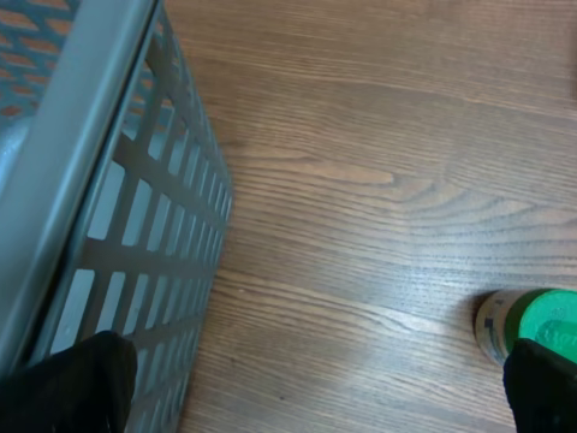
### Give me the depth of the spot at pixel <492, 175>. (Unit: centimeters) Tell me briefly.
From the viewpoint of this photo, the spot at pixel <492, 175> is 35.1 cm away.

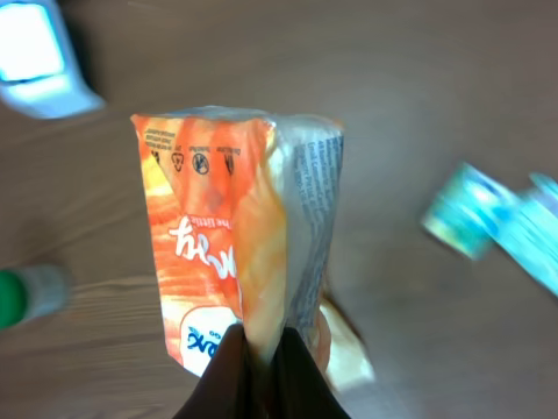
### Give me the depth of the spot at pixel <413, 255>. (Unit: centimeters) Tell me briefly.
From the viewpoint of this photo, the spot at pixel <413, 255> is 39.8 cm away.

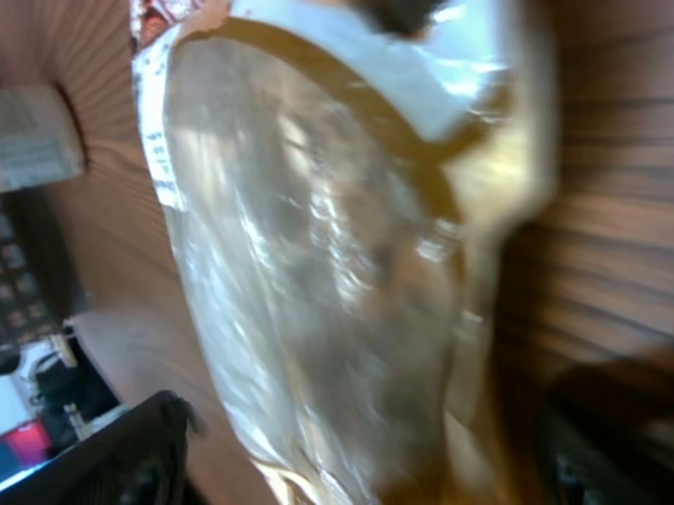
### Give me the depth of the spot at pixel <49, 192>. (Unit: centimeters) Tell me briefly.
From the viewpoint of this photo, the spot at pixel <49, 192> is 53.1 cm away.

